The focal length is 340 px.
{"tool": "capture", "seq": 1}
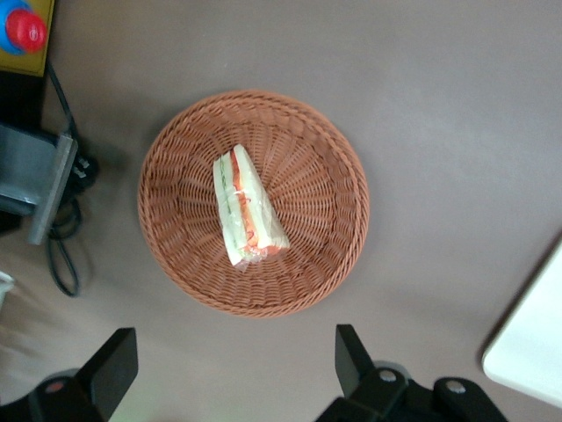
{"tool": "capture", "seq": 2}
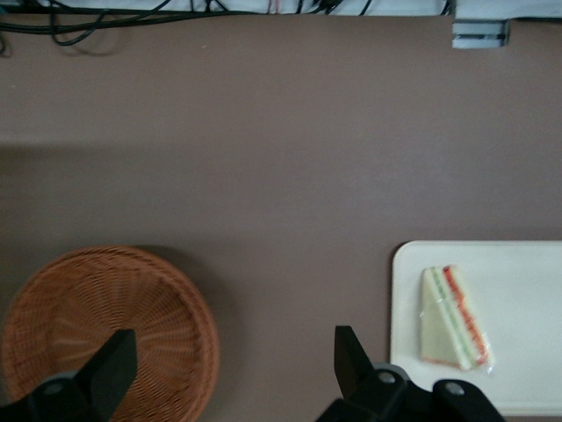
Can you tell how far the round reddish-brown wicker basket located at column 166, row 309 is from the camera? Roughly 0.497 m.
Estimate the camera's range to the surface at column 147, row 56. Roughly 0.501 m.
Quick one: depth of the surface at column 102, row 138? Roughly 0.503 m.
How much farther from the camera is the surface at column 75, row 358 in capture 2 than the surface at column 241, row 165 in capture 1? 0.083 m.
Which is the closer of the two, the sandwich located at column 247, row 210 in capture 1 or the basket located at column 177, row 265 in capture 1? The sandwich.
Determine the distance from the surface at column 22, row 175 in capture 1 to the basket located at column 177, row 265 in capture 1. Roughly 0.223 m.
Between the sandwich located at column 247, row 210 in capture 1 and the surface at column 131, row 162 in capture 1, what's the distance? Roughly 0.212 m.
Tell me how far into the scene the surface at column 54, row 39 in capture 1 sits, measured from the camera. Roughly 0.444 m.
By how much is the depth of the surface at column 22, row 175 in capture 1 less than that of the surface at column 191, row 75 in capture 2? 0.073 m.
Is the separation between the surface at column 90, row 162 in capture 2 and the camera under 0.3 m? Nope.
